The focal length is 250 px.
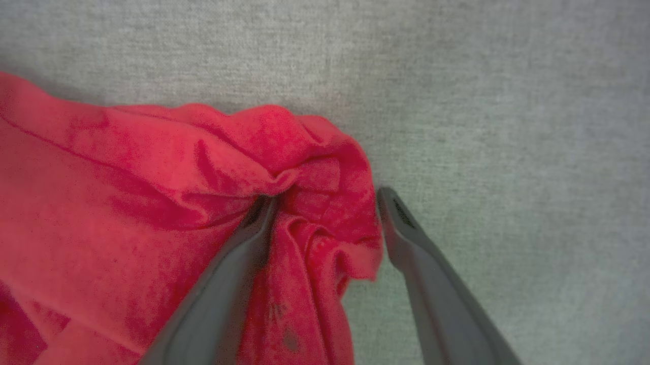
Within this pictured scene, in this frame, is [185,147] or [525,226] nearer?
[185,147]

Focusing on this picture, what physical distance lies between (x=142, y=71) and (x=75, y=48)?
0.030 metres

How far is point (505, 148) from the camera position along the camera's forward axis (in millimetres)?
97

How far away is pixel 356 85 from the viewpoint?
93mm

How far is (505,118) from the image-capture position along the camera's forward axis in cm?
9.5

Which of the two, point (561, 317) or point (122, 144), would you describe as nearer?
point (122, 144)

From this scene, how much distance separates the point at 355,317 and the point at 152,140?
112 mm

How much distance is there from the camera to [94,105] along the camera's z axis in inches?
3.48

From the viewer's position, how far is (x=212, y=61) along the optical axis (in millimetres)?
92

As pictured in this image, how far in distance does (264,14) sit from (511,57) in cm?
9.4

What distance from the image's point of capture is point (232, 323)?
0.063m

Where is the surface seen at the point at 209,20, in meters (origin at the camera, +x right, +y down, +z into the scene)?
(-0.042, -0.059, 0.090)

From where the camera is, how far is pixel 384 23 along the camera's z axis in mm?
89

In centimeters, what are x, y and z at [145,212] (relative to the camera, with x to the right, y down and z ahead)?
(-6.8, 1.3, 9.3)

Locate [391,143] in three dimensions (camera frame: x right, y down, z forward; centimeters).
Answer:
(2.6, -1.4, 9.7)

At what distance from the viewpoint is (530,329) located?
11.5cm

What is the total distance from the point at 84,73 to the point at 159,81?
0.032m

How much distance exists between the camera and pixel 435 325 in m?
0.059

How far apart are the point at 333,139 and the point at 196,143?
4.6 centimetres

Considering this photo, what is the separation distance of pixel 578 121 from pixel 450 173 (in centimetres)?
5.7

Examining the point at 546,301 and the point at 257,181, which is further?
the point at 546,301
